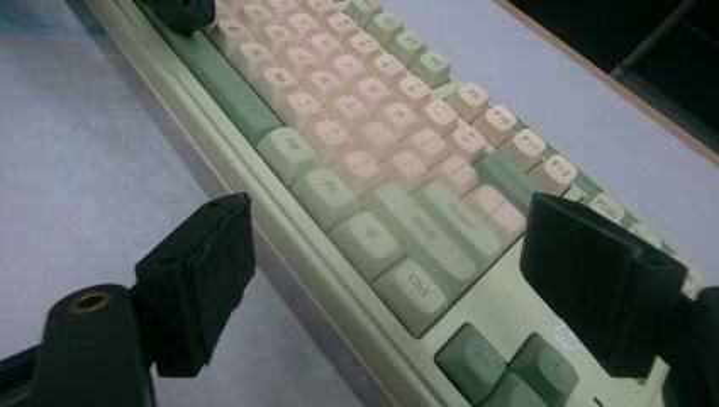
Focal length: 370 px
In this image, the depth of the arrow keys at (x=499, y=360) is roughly 0.117 m.
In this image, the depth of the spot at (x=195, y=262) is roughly 0.065 m.
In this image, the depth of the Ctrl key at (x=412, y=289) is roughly 0.122 m.
